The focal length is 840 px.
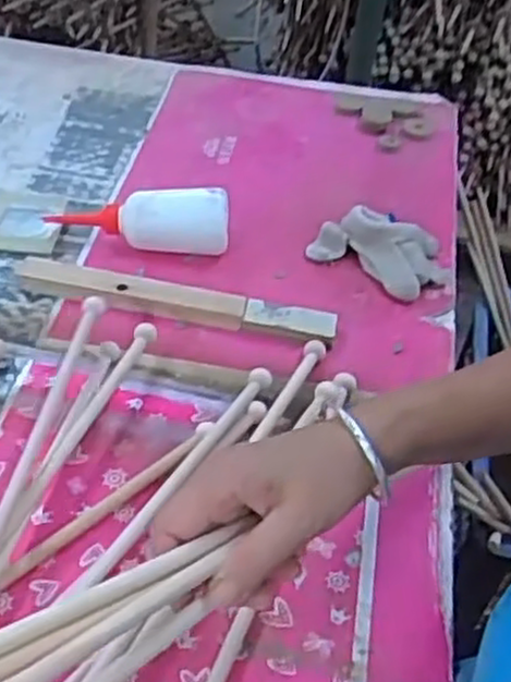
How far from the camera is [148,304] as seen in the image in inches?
29.15

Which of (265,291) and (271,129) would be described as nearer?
(265,291)

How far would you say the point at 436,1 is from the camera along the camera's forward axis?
1.524m

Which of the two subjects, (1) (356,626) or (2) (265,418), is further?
(2) (265,418)

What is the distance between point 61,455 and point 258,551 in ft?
0.808

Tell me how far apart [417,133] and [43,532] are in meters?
0.656

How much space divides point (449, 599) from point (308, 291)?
0.317m

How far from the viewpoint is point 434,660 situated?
53.9 centimetres

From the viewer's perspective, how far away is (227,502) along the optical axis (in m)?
0.436

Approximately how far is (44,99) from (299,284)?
0.420 metres

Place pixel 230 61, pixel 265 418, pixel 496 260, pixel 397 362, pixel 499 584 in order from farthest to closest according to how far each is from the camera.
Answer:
1. pixel 230 61
2. pixel 496 260
3. pixel 499 584
4. pixel 397 362
5. pixel 265 418

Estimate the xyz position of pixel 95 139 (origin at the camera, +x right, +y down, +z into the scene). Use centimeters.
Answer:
(-17.9, -22.4, 94.5)

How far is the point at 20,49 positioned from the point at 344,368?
659mm

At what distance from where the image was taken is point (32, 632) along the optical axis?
366 millimetres

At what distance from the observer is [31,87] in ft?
3.285

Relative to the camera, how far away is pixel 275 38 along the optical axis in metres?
1.677

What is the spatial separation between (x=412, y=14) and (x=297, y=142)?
28.50 inches

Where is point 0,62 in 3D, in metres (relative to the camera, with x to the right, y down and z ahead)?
(-0.319, -0.348, 1.058)

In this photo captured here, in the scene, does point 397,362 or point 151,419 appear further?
point 397,362

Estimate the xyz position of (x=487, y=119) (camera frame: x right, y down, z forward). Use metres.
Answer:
(0.446, -0.426, 1.660)

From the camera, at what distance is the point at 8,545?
565mm

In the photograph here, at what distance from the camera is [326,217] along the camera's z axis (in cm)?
87.8

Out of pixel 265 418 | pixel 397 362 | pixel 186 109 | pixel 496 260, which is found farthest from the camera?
pixel 496 260
